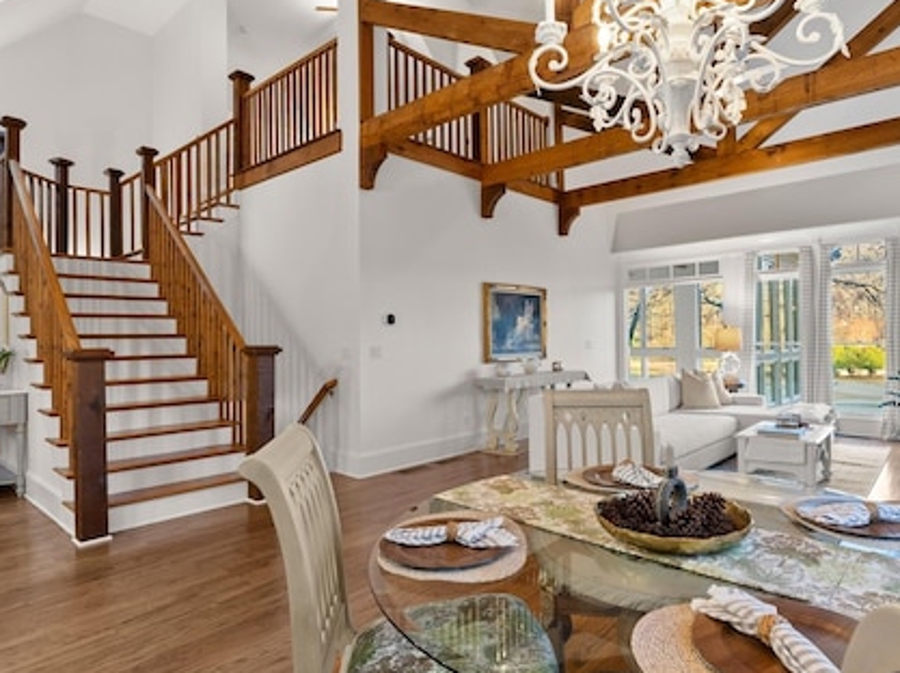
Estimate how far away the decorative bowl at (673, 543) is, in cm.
133.5
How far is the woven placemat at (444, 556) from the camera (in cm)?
129.1
